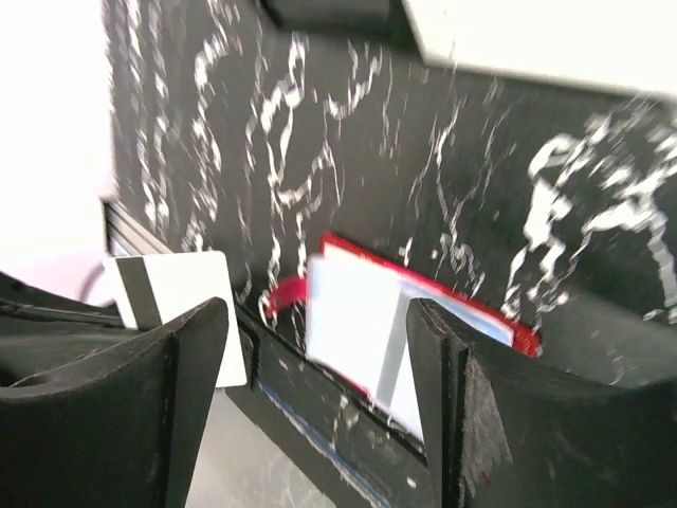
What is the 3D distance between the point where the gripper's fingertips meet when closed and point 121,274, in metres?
0.101

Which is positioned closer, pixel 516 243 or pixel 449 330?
pixel 449 330

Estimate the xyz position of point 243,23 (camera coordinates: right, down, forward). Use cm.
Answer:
(-7.5, -18.3, 32.3)

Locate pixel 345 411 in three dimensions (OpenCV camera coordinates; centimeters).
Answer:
(0.5, 12.5, 33.8)

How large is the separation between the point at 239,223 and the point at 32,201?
1.259ft

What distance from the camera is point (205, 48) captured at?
36.7cm

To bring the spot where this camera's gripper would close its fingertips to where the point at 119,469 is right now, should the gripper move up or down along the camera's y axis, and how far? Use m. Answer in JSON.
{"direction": "down", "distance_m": 0.021}

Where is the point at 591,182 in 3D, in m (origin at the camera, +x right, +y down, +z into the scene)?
(0.110, -0.033, 0.179)

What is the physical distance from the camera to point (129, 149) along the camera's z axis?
541mm

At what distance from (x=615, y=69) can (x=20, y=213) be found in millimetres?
684

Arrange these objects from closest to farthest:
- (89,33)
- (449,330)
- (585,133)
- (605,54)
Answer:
1. (449,330)
2. (605,54)
3. (585,133)
4. (89,33)

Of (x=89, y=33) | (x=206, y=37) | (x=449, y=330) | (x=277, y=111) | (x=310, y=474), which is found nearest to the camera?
(x=449, y=330)

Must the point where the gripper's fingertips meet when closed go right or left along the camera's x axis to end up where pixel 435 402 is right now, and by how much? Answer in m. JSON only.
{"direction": "right", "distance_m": 0.035}

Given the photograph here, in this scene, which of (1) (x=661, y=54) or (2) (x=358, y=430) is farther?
(2) (x=358, y=430)

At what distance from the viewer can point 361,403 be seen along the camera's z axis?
1.053ft

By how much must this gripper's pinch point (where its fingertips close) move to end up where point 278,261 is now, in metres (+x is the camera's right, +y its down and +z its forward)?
(-0.044, -0.013, 0.207)

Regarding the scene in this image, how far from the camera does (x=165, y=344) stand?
96 mm

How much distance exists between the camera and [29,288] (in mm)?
207

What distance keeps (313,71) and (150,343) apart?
237 millimetres

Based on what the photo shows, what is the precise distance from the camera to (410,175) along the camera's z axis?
0.244m

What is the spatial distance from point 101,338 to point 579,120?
0.237 m

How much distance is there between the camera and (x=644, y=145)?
164 millimetres

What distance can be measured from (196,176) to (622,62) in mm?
380

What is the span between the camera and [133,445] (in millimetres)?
79

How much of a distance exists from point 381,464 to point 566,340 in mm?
187

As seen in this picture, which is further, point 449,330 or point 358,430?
point 358,430

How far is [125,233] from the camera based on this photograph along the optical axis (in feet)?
2.031
